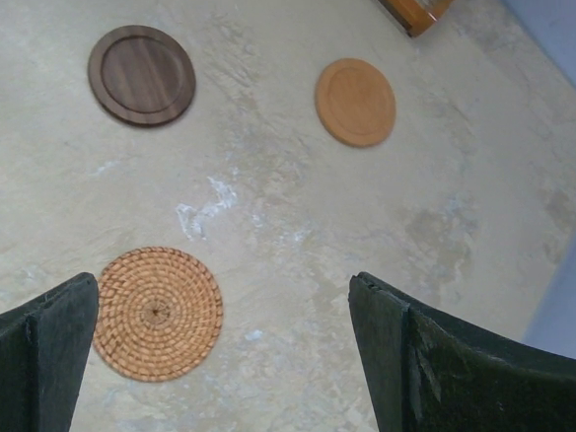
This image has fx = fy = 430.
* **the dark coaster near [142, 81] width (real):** 8.9 cm
